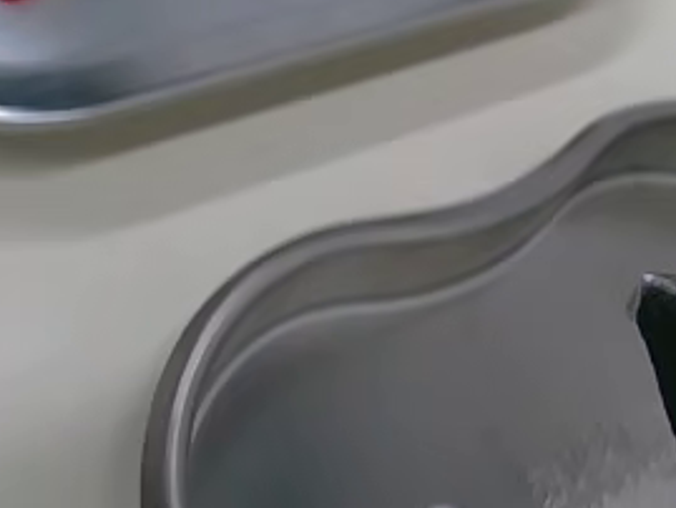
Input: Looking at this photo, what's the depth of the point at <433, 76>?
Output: Approximately 9.0 inches.
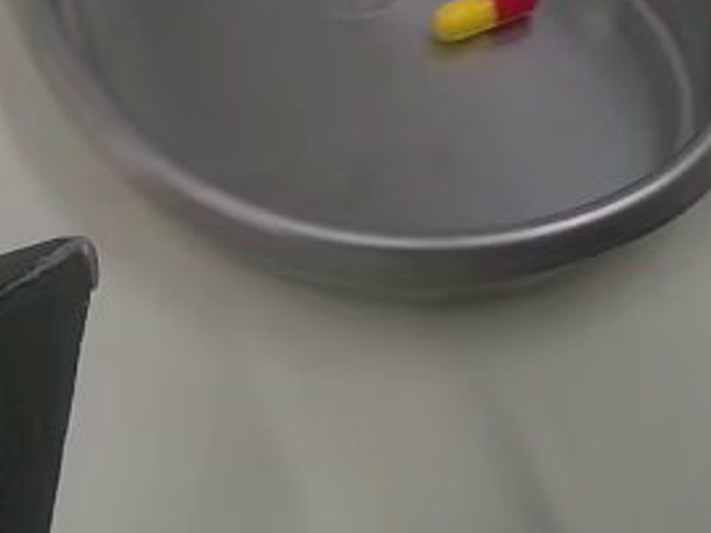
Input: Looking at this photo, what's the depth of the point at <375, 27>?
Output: Approximately 7.5 inches.
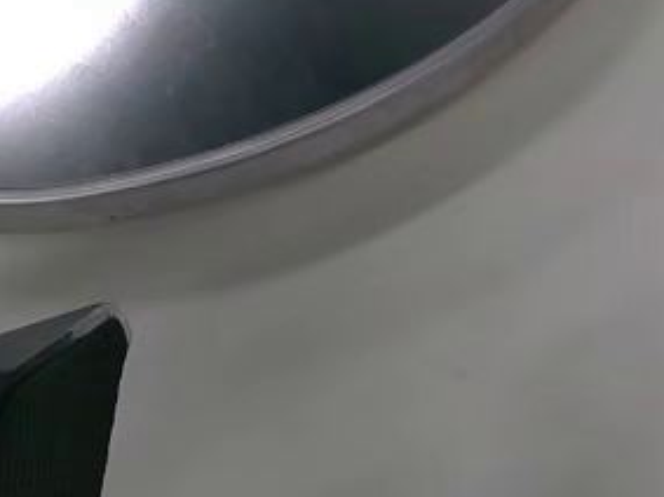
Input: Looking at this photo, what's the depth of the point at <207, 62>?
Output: Approximately 6.4 inches.
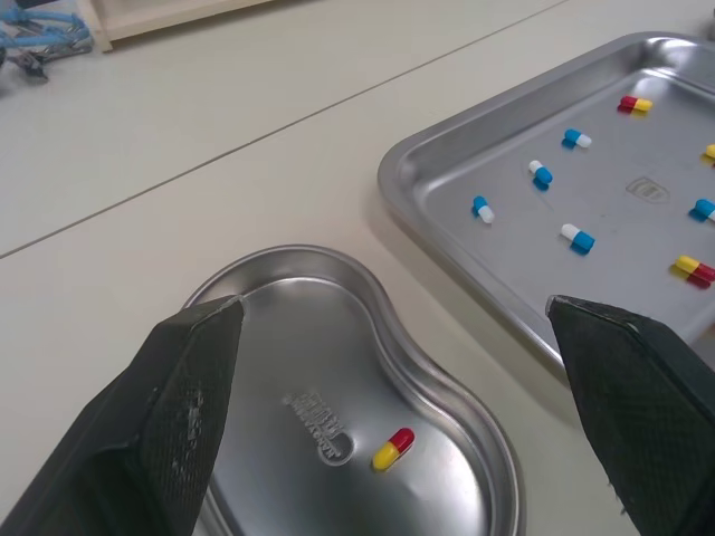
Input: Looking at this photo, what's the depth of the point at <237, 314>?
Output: Approximately 3.9 inches.
